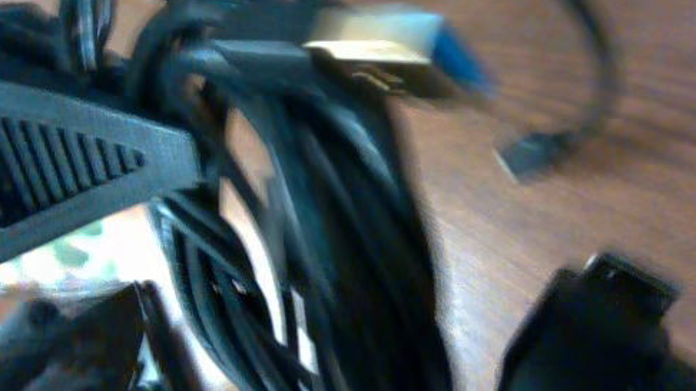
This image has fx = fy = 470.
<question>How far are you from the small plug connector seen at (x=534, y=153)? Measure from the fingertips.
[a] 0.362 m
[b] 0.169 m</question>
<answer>b</answer>
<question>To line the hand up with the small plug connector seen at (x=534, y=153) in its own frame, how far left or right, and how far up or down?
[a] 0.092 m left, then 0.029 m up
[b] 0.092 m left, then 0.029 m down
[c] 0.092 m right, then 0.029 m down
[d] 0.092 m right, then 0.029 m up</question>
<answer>c</answer>
